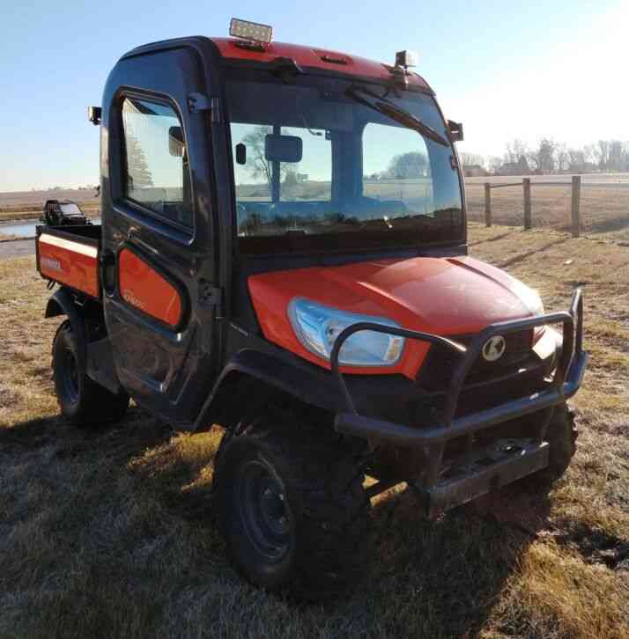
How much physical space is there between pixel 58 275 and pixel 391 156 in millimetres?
2544

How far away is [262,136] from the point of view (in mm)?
3023

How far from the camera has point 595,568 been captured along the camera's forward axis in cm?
289

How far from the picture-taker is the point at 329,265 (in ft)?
9.97

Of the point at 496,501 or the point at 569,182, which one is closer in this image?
the point at 496,501

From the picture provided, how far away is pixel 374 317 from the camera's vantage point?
8.40 feet

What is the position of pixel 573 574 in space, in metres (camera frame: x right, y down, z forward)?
(1.11, 1.09, 2.84)

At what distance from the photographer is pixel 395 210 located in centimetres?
336

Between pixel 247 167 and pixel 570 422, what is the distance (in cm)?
204

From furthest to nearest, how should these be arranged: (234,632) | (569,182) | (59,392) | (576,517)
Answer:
(569,182) > (59,392) > (576,517) > (234,632)

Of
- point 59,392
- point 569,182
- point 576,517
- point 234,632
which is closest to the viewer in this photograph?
point 234,632

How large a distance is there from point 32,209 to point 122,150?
45.1 metres

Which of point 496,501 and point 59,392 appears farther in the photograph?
point 59,392

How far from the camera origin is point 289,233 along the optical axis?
2979 millimetres

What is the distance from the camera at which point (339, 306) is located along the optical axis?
8.55 feet

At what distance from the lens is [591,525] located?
3189 mm

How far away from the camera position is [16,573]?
2994mm

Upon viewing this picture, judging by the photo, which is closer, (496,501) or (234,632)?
(234,632)

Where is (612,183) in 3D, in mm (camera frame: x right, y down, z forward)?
(15272, -6971, 33906)

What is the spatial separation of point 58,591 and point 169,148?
205cm

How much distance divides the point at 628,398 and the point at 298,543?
3.20 m

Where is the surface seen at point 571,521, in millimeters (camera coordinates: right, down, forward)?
(1255, 988, 3234)

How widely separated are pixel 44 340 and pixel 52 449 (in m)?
3.11
